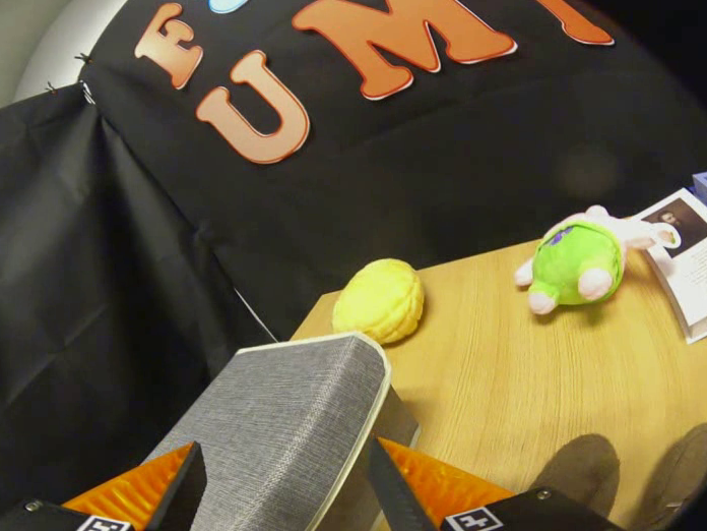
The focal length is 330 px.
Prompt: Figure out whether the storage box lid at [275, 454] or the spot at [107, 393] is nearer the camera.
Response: the storage box lid at [275, 454]

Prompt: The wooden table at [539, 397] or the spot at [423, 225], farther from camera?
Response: the spot at [423, 225]

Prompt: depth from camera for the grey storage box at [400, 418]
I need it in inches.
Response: about 11.7 inches

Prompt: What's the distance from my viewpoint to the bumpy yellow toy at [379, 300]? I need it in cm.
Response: about 50.5 centimeters

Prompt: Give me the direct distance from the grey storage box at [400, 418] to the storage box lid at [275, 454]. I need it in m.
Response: about 0.153 meters

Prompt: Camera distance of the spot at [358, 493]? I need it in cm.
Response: about 21.1 centimeters

